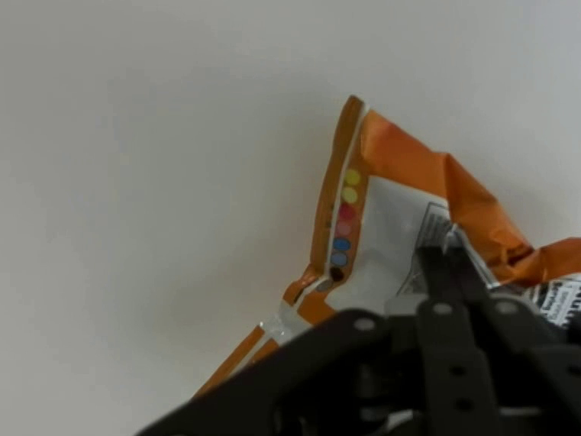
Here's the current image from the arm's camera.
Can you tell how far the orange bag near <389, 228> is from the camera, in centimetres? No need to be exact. approx. 17 centimetres
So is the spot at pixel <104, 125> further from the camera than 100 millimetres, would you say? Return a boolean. true
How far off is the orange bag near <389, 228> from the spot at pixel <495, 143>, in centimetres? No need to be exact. approx. 7 centimetres
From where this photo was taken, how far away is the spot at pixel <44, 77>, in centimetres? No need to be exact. approx. 22 centimetres
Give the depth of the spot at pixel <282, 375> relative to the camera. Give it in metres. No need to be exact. approx. 0.10 metres
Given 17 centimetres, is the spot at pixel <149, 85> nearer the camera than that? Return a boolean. false
